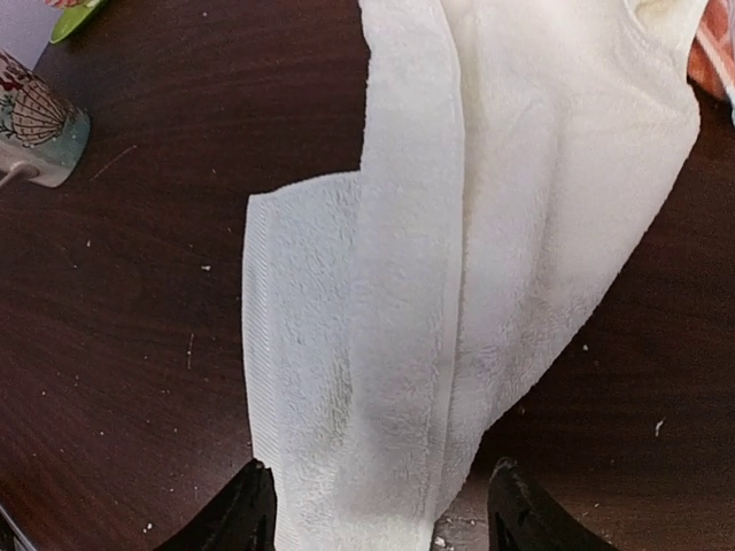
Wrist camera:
What do the fingertips have to move, sideways, up/down and forward/back, to reach the mug at [49, 148]? Reply in plain English.
Along the gripper's own axes, the mug at [49, 148] is offset from the fingertips by 25.6 centimetres left, 8.8 centimetres up and 17.8 centimetres forward.
